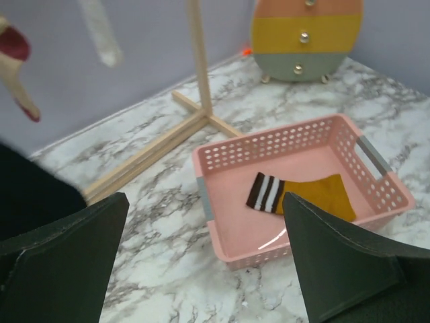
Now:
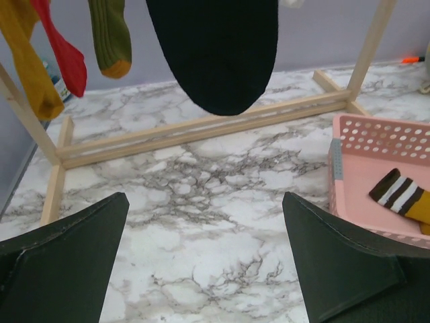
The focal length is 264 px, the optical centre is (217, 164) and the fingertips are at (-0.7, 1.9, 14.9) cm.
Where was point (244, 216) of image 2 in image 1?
[151, 277]
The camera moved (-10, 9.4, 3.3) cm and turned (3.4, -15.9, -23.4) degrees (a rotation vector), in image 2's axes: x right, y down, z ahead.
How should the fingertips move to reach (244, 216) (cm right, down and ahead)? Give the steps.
Match in image 1: (151, 277)
Lens distortion: small
Without the rotation = (151, 277) rotated by (-3.4, 15.9, 23.4) degrees = (182, 269)
Disparity in x = 182 − 244 = -62 px
Pixels from centre = 182 − 217 = -35 px
Depth = (focal length × move right − pixels from centre × move ahead) ÷ disparity = (264 × (-10) − (-35) × 3.3) ÷ (-62) = (-2640 − (-115.5)) ÷ (-62) = -2524.5 ÷ (-62) = 40.7 cm
Right of the camera ≈ 4.3 cm
Down from the camera ≈ 7.9 cm
From the fingertips = (right, down, depth) − fingertips = (4.3, 7.9, 40.7) − (-0.7, 1.9, 14.9) = (5.0, 6.0, 25.8) cm
Between the fingers? no
